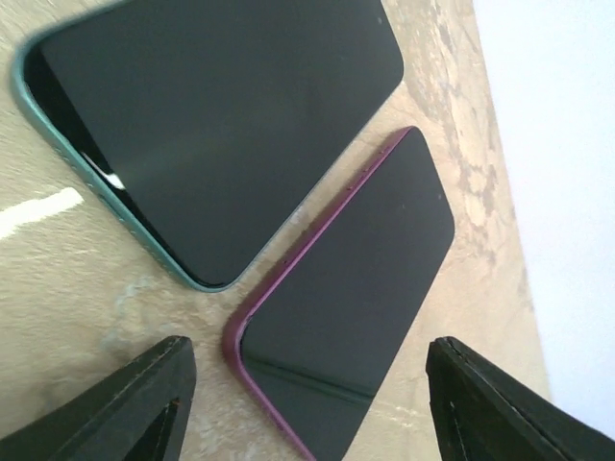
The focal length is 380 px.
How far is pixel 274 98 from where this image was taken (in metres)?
0.119

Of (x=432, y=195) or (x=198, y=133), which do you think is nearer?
(x=198, y=133)

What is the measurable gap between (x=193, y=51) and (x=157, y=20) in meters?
0.011

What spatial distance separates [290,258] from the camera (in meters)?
0.124

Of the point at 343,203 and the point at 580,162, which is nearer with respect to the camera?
the point at 343,203

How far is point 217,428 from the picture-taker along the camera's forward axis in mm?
106

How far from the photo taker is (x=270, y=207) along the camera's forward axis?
0.114 metres

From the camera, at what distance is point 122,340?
0.088 meters

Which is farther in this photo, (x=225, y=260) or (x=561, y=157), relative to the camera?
(x=561, y=157)

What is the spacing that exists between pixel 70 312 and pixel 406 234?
0.453ft

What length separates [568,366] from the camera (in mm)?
405

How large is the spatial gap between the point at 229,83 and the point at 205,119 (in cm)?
1.5

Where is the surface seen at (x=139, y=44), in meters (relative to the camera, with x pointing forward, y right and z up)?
(0.088, -0.040, 0.043)

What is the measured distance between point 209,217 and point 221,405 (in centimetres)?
5.4

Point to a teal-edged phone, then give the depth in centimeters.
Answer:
(210, 124), 10.1 centimeters

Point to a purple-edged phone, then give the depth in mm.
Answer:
(356, 289), 147 mm

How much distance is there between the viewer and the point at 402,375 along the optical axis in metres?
0.184

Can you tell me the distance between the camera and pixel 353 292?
0.145m

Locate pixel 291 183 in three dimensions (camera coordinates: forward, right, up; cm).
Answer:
(12.1, -0.5, 1.4)
